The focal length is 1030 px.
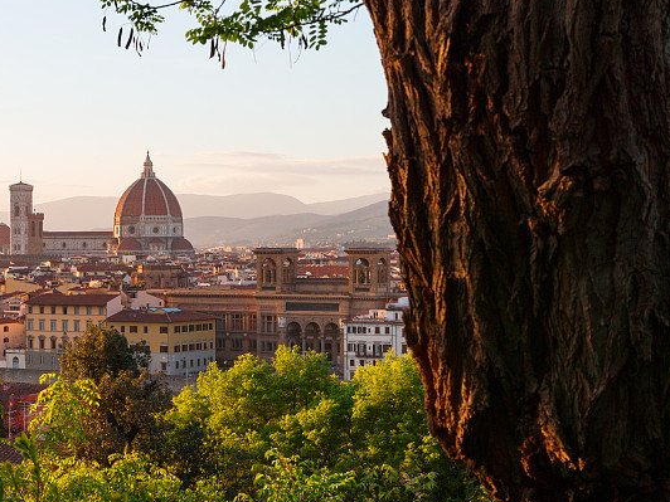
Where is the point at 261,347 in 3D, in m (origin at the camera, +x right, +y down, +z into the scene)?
(-4.65, 6.12, 64.59)

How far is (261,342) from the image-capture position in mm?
64841

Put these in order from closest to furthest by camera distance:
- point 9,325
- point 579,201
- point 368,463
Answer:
point 579,201 < point 368,463 < point 9,325

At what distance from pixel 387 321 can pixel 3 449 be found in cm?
3115

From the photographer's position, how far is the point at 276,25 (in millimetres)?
5358

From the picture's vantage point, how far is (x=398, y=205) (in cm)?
256

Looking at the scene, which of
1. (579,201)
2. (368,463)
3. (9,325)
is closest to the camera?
(579,201)

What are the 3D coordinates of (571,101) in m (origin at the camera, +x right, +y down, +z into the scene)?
(0.52, -0.33, 2.29)

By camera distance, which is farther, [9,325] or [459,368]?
[9,325]

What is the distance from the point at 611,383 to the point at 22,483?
2.38 metres

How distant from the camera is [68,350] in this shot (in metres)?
24.2

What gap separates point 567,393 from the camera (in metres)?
2.46

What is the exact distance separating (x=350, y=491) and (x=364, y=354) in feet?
116

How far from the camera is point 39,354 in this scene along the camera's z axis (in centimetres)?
5586

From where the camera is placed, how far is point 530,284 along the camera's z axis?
96.3 inches

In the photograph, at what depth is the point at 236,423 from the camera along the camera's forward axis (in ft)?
68.1

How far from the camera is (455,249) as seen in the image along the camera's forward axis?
2.47m

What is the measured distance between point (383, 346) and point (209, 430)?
32.4 m

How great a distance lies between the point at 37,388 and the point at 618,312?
1503 inches

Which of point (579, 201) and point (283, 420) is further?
point (283, 420)

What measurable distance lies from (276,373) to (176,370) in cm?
3300

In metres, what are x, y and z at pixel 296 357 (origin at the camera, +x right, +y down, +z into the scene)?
(-0.84, 2.32, 22.29)
